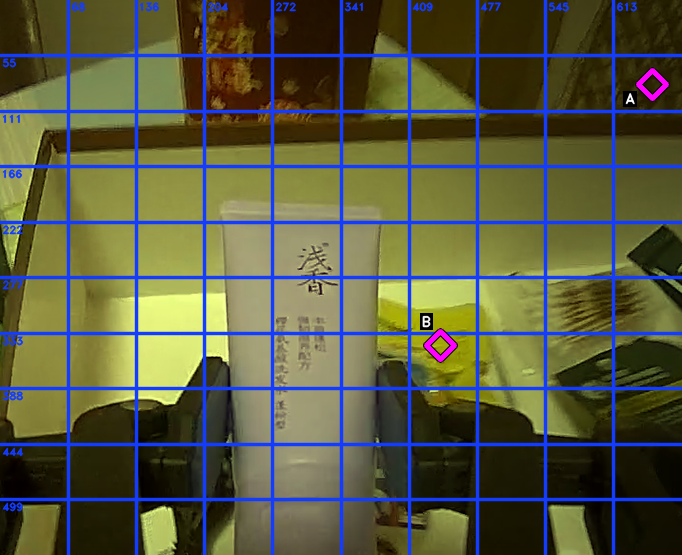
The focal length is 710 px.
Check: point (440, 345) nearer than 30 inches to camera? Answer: Yes
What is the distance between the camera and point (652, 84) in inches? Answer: 31.1 inches
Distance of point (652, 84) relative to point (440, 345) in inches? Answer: 23.8 inches
